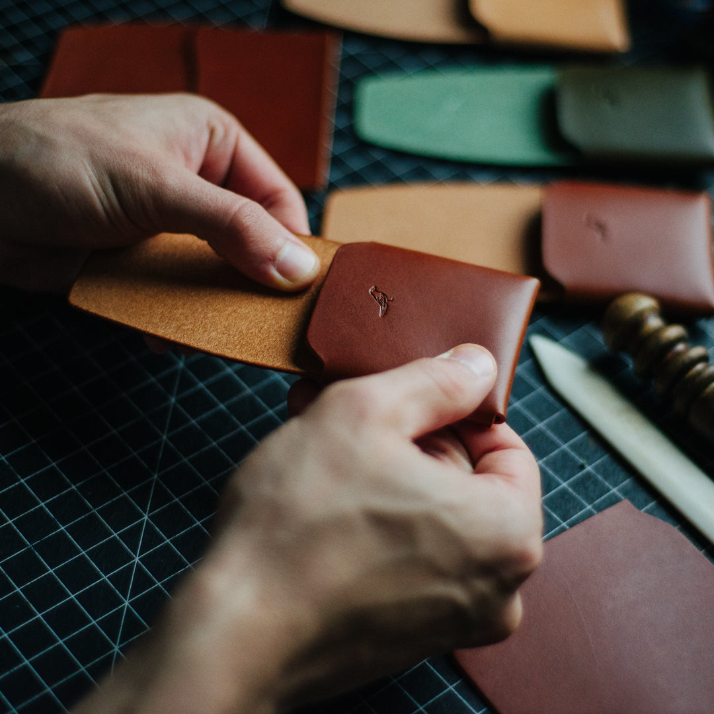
Prompt: Let me know the length of the tan leather wallet at column 322, row 315. Measure in centimetres. A rough figure will do. Write numbers in words.
Response: Eighteen centimetres

Prompt: Guess how far the tan leather wallet at column 322, row 315 is from the lens. Measure in centimetres. A rough figure will do. Write numbers in words.
Response: Thirty-seven centimetres

